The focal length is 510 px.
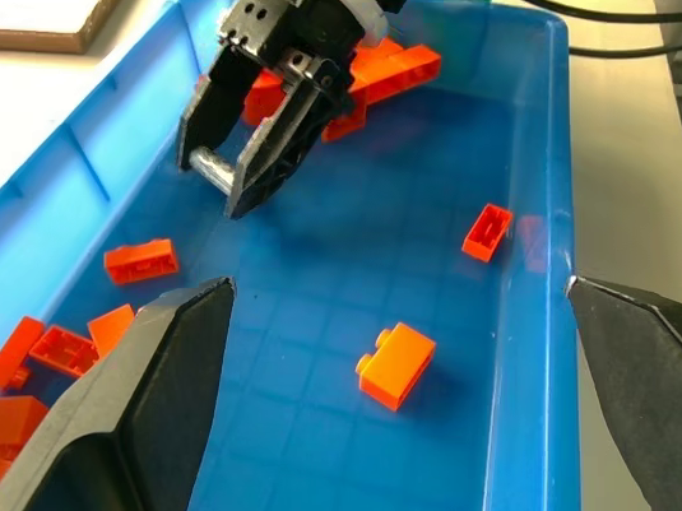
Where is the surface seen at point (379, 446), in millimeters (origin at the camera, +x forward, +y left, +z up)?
(197, -15, -76)

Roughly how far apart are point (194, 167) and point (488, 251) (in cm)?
15.8

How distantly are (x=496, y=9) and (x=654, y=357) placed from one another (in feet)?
0.89

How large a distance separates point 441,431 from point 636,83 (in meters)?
0.31

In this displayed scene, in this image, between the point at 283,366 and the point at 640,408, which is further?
the point at 283,366

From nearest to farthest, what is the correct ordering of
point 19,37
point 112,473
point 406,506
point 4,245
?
point 112,473
point 406,506
point 4,245
point 19,37

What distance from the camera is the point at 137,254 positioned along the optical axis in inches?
9.58

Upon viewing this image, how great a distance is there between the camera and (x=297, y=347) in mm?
225

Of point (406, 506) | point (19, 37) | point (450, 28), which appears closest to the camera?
point (406, 506)

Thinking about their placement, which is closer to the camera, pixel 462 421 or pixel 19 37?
pixel 462 421

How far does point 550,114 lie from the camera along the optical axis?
0.770 feet

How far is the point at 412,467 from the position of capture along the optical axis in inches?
7.54

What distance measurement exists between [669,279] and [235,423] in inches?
8.89

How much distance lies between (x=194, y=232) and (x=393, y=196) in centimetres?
10.7

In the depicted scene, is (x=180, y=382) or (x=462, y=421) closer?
(x=180, y=382)

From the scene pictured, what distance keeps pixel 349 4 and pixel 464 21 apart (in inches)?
3.82

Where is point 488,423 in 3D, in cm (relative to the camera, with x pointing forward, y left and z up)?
(20.1, -6.0, -6.9)

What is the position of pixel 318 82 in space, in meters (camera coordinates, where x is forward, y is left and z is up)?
(0.232, 0.010, 0.079)

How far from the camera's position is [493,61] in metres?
0.31

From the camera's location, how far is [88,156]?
247 millimetres

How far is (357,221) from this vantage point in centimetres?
26.8

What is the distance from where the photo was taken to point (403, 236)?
261mm

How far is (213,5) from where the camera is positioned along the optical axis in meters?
0.33
